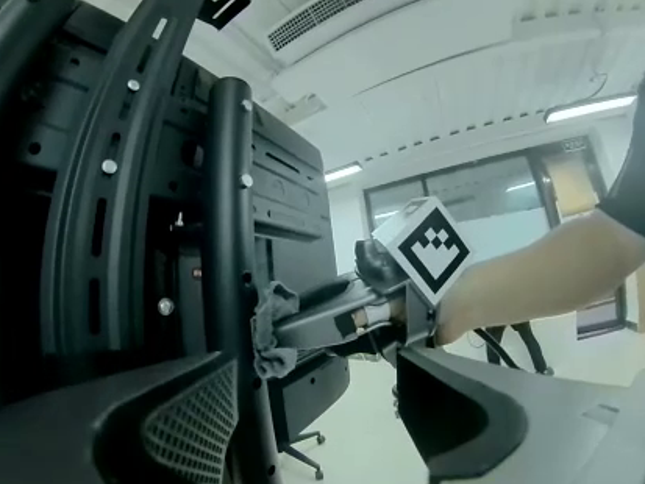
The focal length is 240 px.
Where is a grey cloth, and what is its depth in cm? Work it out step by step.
Pixel: (277, 303)
Edge pixels: (273, 377), (276, 282)
Size in pixels = sqrt((276 - 273)^2 + (377 - 282)^2) = 95 px
Physical size: about 8.2 cm
Distance from the camera = focal length * physical size / size in pixels = 240 * 8.2 / 95 = 20.7 cm
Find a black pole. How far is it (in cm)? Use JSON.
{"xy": [228, 250], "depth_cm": 19.5}
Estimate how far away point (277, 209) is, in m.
0.329
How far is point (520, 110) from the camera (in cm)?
215.0
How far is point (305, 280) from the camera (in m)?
0.498
